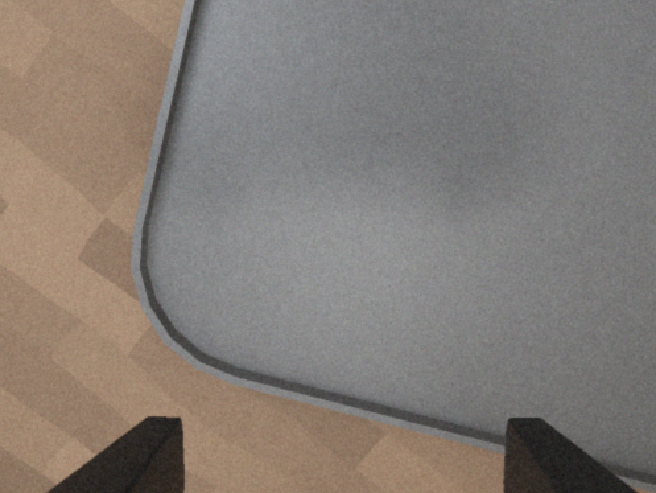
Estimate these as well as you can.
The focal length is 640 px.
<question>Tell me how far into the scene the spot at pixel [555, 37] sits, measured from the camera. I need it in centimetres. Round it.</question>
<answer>Close to 21 cm.</answer>
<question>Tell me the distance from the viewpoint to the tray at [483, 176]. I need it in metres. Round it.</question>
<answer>Roughly 0.22 m from the viewpoint.</answer>
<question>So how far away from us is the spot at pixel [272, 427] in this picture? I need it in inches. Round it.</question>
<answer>Depth: 10 in.</answer>
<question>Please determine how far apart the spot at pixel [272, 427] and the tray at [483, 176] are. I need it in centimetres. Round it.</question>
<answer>Close to 12 cm.</answer>
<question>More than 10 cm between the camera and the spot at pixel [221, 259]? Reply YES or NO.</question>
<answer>YES</answer>
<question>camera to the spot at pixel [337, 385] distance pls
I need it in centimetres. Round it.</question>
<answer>24 cm or so.</answer>
